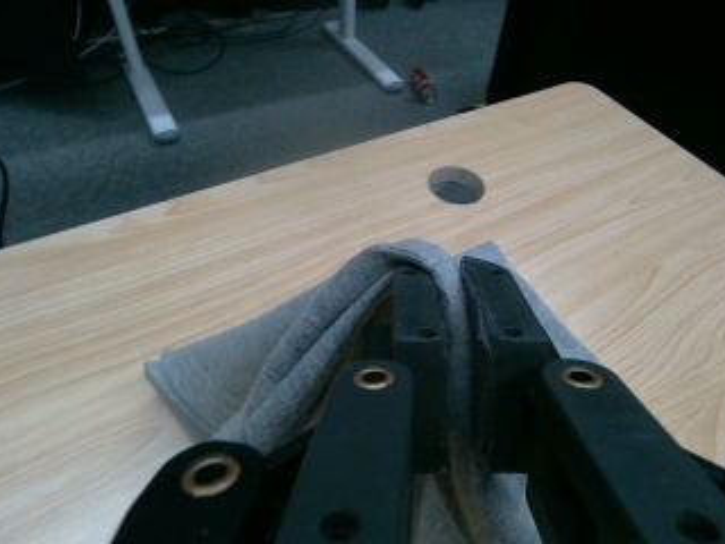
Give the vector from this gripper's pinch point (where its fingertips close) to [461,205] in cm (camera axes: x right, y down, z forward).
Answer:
(6.4, -6.3, 29.3)

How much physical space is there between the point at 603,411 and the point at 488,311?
0.029 m

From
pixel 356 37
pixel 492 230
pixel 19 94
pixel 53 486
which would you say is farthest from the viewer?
pixel 356 37

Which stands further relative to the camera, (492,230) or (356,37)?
(356,37)

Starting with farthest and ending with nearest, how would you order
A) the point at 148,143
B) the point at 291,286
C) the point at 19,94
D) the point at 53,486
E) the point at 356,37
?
the point at 356,37, the point at 19,94, the point at 148,143, the point at 291,286, the point at 53,486

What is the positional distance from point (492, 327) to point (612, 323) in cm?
29.7

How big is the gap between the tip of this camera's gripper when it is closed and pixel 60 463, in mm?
249

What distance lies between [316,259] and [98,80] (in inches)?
64.10

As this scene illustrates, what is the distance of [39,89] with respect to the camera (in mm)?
1588

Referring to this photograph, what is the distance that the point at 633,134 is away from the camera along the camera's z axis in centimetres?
48.5

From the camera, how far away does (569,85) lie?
540 millimetres

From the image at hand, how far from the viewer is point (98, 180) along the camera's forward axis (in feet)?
4.392

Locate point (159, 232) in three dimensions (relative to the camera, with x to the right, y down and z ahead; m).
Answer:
(-0.147, -0.029, 0.370)

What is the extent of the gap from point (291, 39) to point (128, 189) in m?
0.935

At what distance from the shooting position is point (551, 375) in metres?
0.071

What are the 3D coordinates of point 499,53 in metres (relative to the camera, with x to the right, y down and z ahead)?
(0.377, -0.601, 1.323)

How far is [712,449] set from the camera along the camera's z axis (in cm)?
27.9

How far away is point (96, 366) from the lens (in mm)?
301

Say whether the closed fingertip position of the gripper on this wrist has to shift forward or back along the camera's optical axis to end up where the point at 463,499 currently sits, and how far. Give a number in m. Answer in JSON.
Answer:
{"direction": "back", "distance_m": 0.023}

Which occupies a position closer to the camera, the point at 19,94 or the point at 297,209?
the point at 297,209

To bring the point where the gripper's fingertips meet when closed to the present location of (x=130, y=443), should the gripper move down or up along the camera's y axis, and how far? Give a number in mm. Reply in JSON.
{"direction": "down", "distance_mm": 84}

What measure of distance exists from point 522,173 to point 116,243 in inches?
13.14

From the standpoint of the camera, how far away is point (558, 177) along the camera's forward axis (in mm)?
433

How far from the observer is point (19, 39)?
138.9 cm

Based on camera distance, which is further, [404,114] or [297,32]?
[297,32]

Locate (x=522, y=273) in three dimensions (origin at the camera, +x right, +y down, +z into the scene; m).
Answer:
(0.120, 0.001, 0.360)

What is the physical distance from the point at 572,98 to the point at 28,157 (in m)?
1.423
